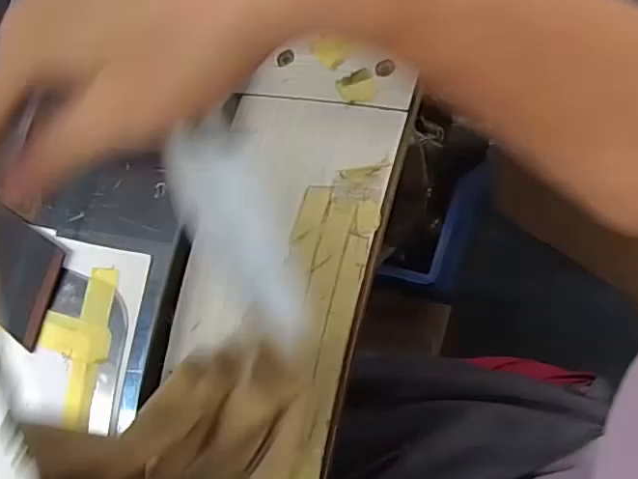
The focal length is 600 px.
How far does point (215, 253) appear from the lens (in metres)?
0.354

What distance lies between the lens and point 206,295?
13.68 inches

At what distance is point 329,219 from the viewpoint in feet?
1.103

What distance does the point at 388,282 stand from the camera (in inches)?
41.07

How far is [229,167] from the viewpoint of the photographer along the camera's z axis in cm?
36.8

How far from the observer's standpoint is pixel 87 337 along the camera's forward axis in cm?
34.5

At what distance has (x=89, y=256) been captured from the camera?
360mm

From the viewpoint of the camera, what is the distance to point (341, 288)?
323 millimetres

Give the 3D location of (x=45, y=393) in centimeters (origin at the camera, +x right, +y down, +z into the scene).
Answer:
(-18.4, 8.9, 35.0)

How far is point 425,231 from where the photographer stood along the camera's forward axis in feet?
3.220
